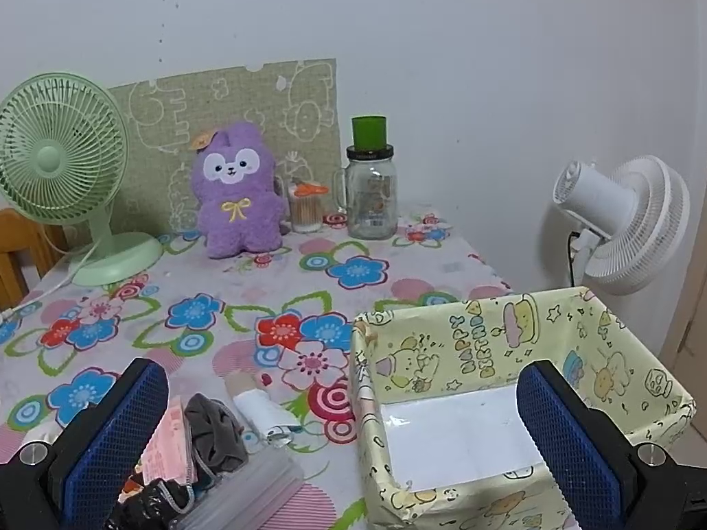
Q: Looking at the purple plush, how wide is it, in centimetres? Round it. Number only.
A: 12
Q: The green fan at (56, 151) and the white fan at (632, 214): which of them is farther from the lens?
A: white fan
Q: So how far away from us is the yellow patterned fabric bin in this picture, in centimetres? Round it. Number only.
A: 30
